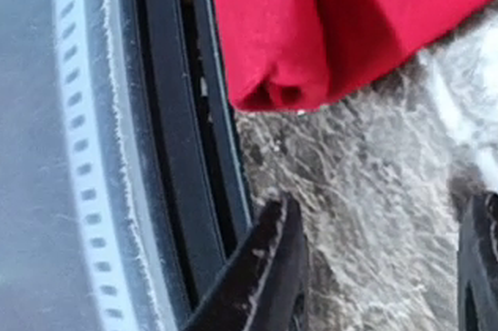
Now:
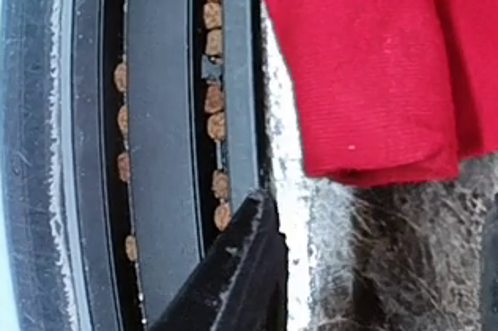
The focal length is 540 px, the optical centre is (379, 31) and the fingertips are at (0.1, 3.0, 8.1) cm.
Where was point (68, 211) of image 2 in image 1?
[142, 216]
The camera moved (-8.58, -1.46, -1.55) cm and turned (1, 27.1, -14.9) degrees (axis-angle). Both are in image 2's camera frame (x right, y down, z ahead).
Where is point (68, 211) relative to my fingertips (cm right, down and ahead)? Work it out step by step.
Same point in image 1: (142, 216)
Lens distortion: noticeable, but triangulation still works here
Without the rotation = (142, 216) rotated by (-1, -27.1, 14.9) degrees = (-359, 174)
Parallax in x = -359 - 68 = -427 px
Pixels from centre = -359 - 379 = -738 px
Depth = (focal length × move right - pixels from centre × move ahead) / parallax = (540 × (-8.58) - (-738) × (-1.55)) / (-427) = (-4633.2 - 1143.9) / (-427) = -5777.1 / (-427) = 13.5 cm
Right of the camera ≈ -9.2 cm
Down from the camera ≈ 5.3 cm
Offset = (right, down, depth) - fingertips = (-9.2, 5.3, 13.5) - (0.1, 3.0, 8.1) = (-9.3, 2.3, 5.4) cm
Would closing now pinch that exact spot? no
